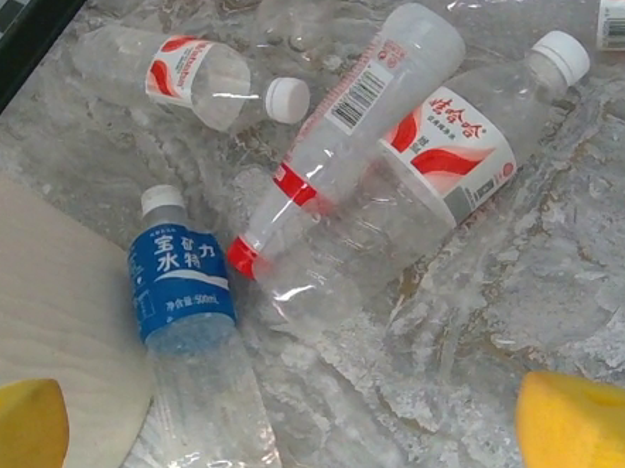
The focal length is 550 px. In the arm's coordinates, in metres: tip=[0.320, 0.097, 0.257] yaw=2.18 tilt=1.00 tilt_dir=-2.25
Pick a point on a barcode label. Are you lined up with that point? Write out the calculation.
Barcode label: pixel (361, 98)
Spot straight below the gripper: (475, 460)
Error right in the image ≈ -0.026 m
Error up in the image ≈ 0.201 m
Image right, in the arm's axes = (cos(yaw), sin(yaw)) = (cos(2.18), sin(2.18)) = (-0.572, 0.820)
Image up, in the arm's axes = (-sin(yaw), cos(yaw)) = (-0.820, -0.572)
Move = error right × image right + error up × image up = -0.026 × (-0.572, 0.820) + 0.201 × (-0.820, -0.572) = (-0.150, -0.136) m
New position = tip + move = (0.320, 0.097) + (-0.150, -0.136) = (0.170, -0.039) m
Distance to move = √((-0.150)² + (-0.136)²) = 0.202 m
Lined up (within 0.02 m)? 0.202 ≥ 0.02, so no
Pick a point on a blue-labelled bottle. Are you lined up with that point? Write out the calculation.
Blue-labelled bottle: pixel (178, 280)
Spot straight below the gripper: (475, 460)
Error right in the image ≈ -0.150 m
Error up in the image ≈ 0.103 m
Image right, in the arm's axes = (cos(yaw), sin(yaw)) = (cos(2.18), sin(2.18)) = (-0.572, 0.820)
Image up, in the arm's axes = (-sin(yaw), cos(yaw)) = (-0.820, -0.572)
Move = error right × image right + error up × image up = -0.150 × (-0.572, 0.820) + 0.103 × (-0.820, -0.572) = (0.001, -0.182) m
New position = tip + move = (0.320, 0.097) + (0.001, -0.182) = (0.321, -0.085) m
Distance to move = √(0.001² + (-0.182)²) = 0.182 m
Lined up (within 0.02 m)? 0.182 ≥ 0.02, so no
